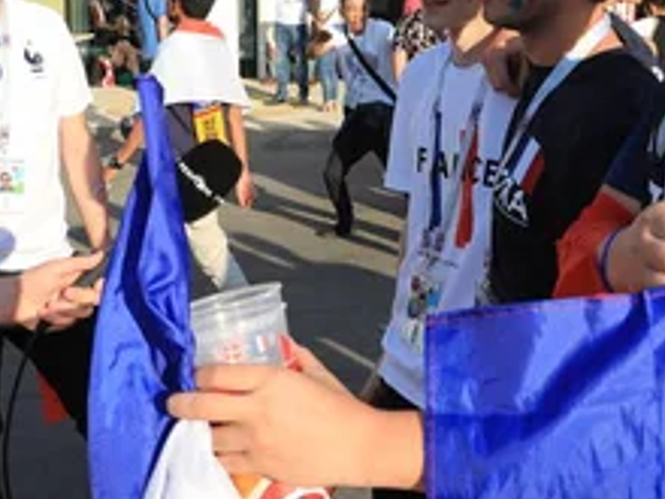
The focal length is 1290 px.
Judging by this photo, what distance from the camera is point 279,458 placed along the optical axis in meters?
1.42

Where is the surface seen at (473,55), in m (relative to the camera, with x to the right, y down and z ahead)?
(0.35, -0.48, 3.18)

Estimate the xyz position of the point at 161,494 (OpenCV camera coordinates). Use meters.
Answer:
(-0.20, 0.29, 1.56)

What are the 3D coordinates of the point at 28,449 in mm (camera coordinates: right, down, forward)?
(-1189, 784, 5276)

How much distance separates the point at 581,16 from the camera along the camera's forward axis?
8.64ft

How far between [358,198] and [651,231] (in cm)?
968

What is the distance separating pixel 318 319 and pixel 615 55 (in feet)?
15.2

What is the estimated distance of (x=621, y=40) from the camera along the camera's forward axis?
269 centimetres

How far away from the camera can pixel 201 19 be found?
6.87 metres

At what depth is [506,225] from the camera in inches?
104

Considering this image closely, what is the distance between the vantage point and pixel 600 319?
130 cm

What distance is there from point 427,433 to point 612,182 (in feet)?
2.18

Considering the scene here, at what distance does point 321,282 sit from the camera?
8.00 metres

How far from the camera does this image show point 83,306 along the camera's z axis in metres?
2.33

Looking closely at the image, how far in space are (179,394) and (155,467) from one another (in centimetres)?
12

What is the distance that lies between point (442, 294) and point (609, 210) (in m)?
1.19

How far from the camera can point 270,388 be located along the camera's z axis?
4.69 ft

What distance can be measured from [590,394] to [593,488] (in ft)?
0.34
